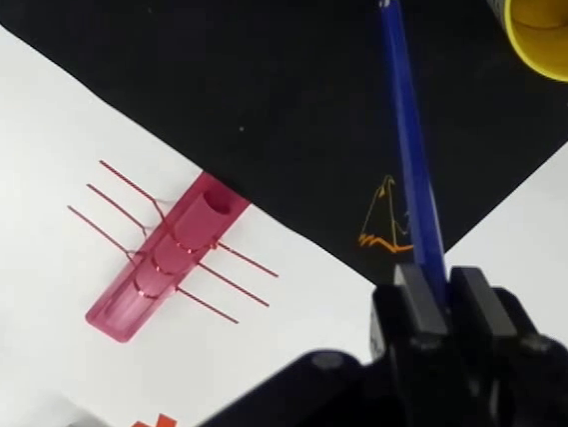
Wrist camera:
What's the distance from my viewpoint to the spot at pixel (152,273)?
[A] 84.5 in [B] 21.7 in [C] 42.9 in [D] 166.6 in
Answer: B
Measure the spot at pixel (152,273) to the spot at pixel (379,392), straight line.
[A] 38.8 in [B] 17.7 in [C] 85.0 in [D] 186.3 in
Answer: B
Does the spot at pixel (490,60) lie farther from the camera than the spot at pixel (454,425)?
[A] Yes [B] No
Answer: A
